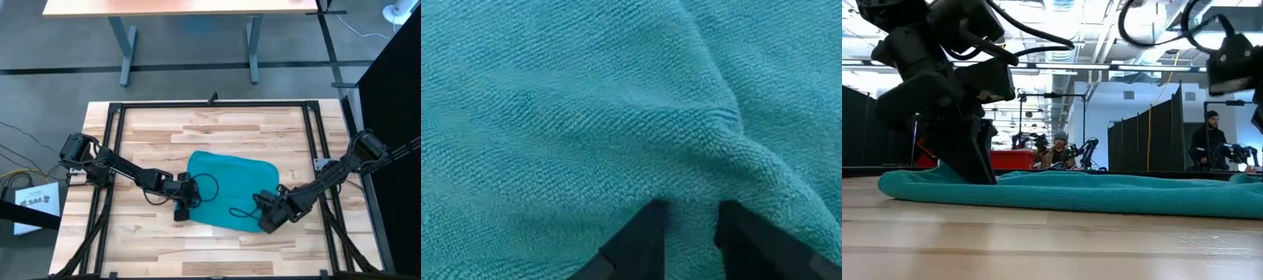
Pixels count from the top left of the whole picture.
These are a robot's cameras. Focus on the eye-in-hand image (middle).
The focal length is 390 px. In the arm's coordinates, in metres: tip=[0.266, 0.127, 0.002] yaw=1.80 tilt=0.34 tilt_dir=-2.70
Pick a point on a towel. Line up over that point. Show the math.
Towel: pixel (686, 191)
Going straight down, the gripper lands at: (694, 217)
Gap right in the image ~ -0.003 m
Gap up in the image ~ 0.008 m
Image right, in the arm's axes = (cos(yaw), sin(yaw)) = (cos(1.80), sin(1.80)) = (-0.227, 0.974)
Image up, in the arm's axes = (-sin(yaw), cos(yaw)) = (-0.974, -0.227)
Move = gap right * image right + gap up * image up = -0.003 * (-0.227, 0.974) + 0.008 * (-0.974, -0.227) = (-0.007, -0.005) m
New position = tip + move = (0.266, 0.127) + (-0.007, -0.005) = (0.259, 0.122) m
Distance to move = sqrt((-0.007)**2 + (-0.005)**2) = 0.009 m
Lined up before the move (within 0.02 m)? 0.009 < 0.02, so yes
